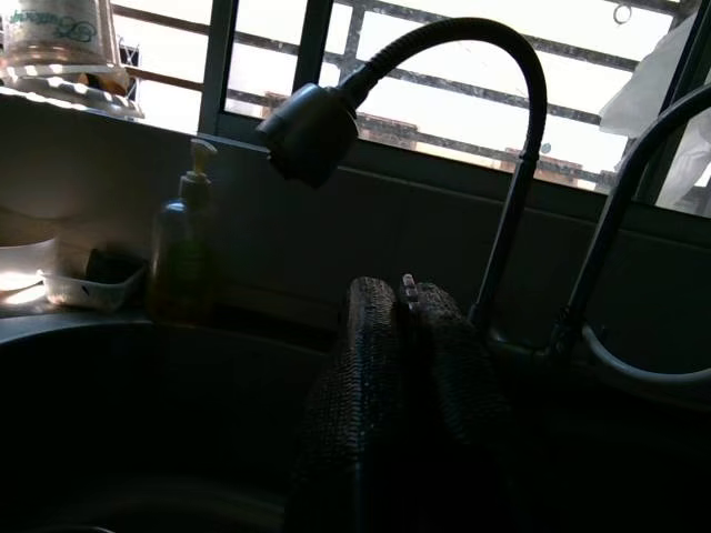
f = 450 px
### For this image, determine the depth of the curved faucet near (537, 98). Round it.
14in

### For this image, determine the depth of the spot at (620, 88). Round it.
23in

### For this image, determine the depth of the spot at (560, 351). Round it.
16in

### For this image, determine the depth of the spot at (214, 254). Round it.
21in

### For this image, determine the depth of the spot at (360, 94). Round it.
11in

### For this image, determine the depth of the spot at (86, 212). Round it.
21in

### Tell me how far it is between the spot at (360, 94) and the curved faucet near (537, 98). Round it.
6in

